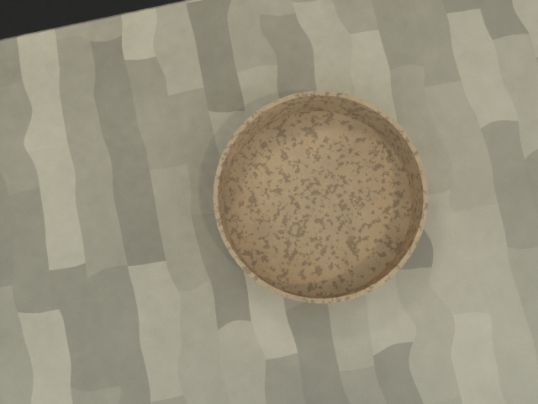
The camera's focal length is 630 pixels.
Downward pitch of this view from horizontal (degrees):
82 deg
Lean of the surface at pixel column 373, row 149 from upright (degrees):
90 deg
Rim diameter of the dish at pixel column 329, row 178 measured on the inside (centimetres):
11.4 centimetres
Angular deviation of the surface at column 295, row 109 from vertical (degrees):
2 deg
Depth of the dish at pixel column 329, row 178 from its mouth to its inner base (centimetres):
3.2 centimetres
